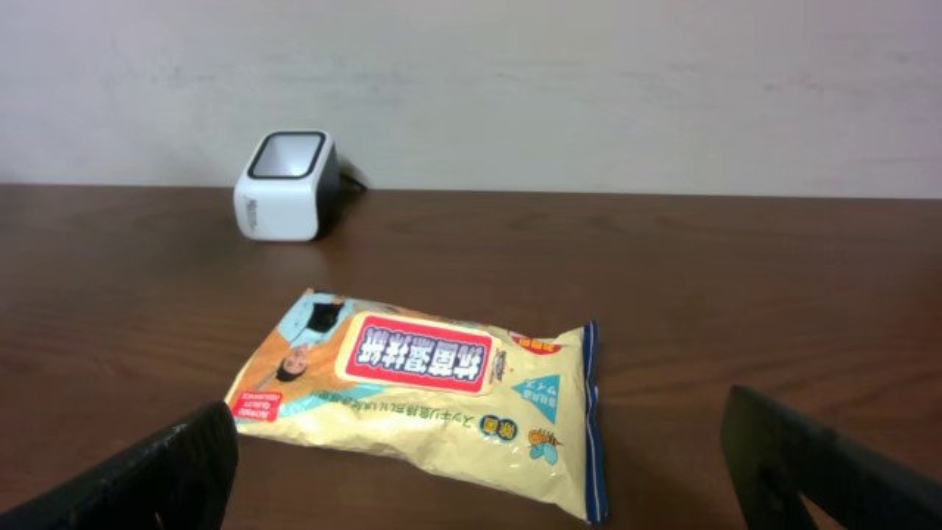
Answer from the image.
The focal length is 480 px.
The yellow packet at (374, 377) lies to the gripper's left.
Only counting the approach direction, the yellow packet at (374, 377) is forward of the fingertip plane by 148 mm.
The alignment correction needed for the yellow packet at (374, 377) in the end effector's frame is 53 mm left and 101 mm down.
